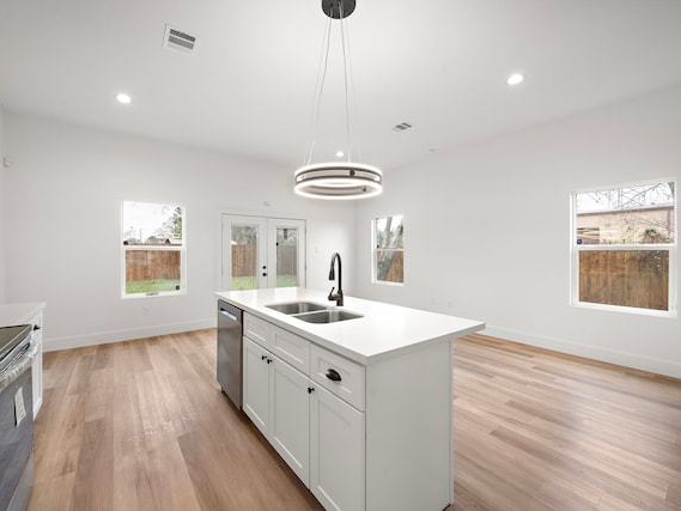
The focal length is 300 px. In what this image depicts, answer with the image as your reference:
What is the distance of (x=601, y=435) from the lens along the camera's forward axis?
7.51 ft

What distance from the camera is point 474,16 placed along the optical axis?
2239 mm

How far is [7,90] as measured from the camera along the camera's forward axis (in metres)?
3.02

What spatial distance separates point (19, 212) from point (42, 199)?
0.92 ft

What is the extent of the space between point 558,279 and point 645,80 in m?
2.23

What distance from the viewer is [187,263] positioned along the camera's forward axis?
4771 millimetres

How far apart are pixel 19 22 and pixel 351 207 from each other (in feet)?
18.6

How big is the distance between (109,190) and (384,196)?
480 cm

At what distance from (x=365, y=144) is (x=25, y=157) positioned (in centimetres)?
453

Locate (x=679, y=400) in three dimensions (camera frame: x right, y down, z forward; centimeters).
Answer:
(293, 126, 282)

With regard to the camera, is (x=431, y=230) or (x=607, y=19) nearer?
(x=607, y=19)

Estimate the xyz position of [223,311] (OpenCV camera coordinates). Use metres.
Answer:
(-1.04, 0.49, 2.62)

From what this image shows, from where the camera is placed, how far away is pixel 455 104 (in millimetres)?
3576

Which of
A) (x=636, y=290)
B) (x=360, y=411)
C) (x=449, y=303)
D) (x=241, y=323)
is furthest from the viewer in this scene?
(x=449, y=303)

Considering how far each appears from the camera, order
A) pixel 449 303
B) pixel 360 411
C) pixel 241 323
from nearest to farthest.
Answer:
1. pixel 360 411
2. pixel 241 323
3. pixel 449 303

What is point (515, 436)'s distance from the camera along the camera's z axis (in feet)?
7.32

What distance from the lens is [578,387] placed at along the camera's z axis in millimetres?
3066

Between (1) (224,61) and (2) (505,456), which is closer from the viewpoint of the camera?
(2) (505,456)

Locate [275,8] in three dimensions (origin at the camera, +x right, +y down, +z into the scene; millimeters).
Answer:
(-455, -1714, 2094)

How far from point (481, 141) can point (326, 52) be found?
10.4ft

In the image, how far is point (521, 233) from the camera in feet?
14.5

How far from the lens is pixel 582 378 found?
128 inches

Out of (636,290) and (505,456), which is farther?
(636,290)
